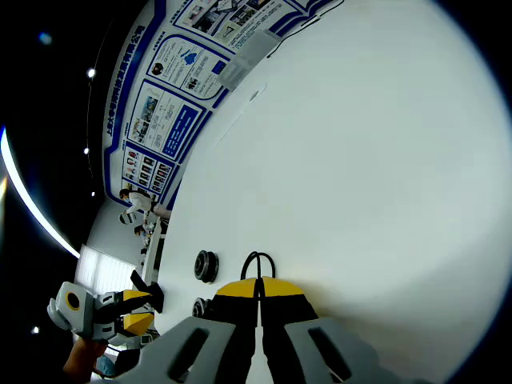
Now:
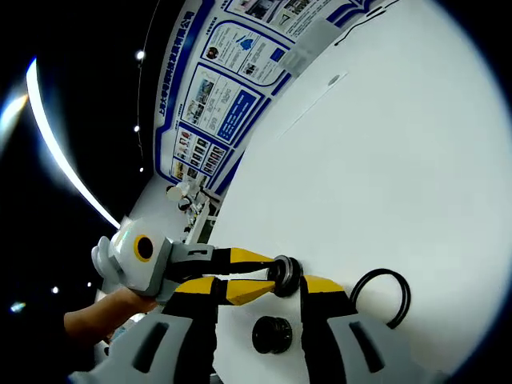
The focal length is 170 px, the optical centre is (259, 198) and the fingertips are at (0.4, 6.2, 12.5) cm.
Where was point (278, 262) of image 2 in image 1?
[200, 255]
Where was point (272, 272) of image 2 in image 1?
[197, 264]
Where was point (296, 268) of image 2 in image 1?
[211, 259]
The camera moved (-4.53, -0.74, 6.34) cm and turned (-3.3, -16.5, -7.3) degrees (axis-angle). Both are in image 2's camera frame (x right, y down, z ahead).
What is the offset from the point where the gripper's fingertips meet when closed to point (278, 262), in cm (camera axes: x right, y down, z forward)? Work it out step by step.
In image 1: (200, 255)
Lens distortion: too large to triangulate
Estimated depth ≈ 16.7 cm
Right of the camera ≈ 1.9 cm
Down from the camera ≈ 6.6 cm
From the fingertips = (right, down, depth) - fingertips = (1.9, 6.6, 16.7) - (0.4, 6.2, 12.5) = (1.5, 0.4, 4.2) cm
Between the fingers? no
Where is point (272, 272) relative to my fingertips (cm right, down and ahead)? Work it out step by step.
In image 1: (197, 264)
Lens distortion: too large to triangulate
Estimated depth ≈ 16.6 cm
Right of the camera ≈ 1.4 cm
Down from the camera ≈ 7.8 cm
From the fingertips = (right, down, depth) - fingertips = (1.4, 7.8, 16.6) - (0.4, 6.2, 12.5) = (1.0, 1.6, 4.1) cm
Between the fingers? no
